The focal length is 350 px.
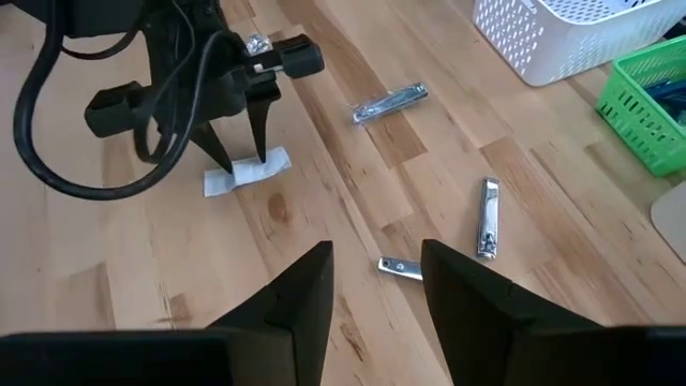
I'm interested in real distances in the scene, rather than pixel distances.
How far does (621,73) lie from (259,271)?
358mm

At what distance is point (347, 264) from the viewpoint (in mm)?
293

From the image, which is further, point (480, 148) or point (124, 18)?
point (480, 148)

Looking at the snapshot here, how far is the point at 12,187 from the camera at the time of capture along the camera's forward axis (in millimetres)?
337

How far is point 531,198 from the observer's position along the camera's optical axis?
313 millimetres

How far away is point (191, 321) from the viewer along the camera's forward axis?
27.7cm

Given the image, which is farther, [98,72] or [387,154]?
[98,72]

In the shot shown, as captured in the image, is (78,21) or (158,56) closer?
(78,21)

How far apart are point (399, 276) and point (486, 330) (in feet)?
0.737

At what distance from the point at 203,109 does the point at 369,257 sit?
0.569 feet

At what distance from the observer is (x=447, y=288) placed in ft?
0.275

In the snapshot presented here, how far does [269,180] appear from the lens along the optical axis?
1.085 feet

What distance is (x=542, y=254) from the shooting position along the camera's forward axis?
0.291 m

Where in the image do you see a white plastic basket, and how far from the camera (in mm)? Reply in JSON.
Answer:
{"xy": [568, 38], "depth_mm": 301}

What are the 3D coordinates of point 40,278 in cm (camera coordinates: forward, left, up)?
(29.7, 26.6, -7.4)

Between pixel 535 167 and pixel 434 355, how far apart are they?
196 mm

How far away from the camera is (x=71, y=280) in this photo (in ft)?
0.967

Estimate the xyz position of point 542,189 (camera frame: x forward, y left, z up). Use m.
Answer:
(0.317, -0.178, 0.003)
